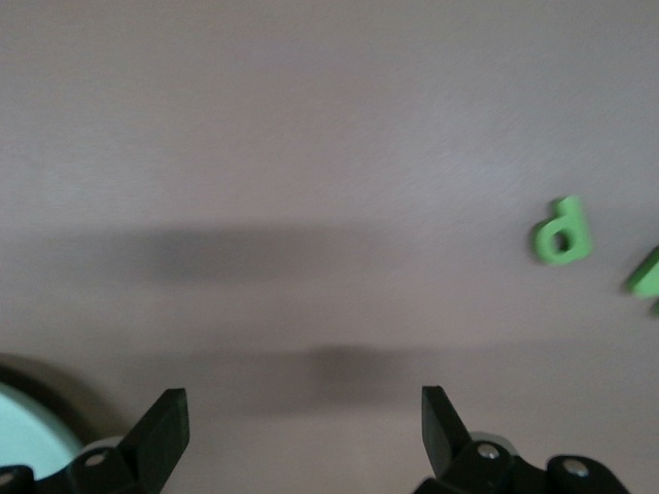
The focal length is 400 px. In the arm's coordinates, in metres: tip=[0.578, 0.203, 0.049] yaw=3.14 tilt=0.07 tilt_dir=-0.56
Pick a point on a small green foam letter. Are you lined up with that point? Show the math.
Small green foam letter: pixel (561, 239)
Where the gripper would land: (316, 349)
Error right in the image ≈ 0.131 m
Error up in the image ≈ 0.058 m
Image right, in the arm's axes = (cos(yaw), sin(yaw)) = (cos(3.14), sin(3.14)) = (-1.000, 0.002)
Image up, in the arm's axes = (-sin(yaw), cos(yaw)) = (-0.002, -1.000)
Move = error right × image right + error up × image up = 0.131 × (-1.000, 0.002) + 0.058 × (-0.002, -1.000) = (-0.131, -0.058) m
Goal = tip + move = (0.578, 0.203) + (-0.131, -0.058) = (0.447, 0.145) m
Distance to move = √((-0.131)² + (-0.058)²) = 0.143 m
Lined up (within 0.02 m)? 0.143 ≥ 0.02, so no
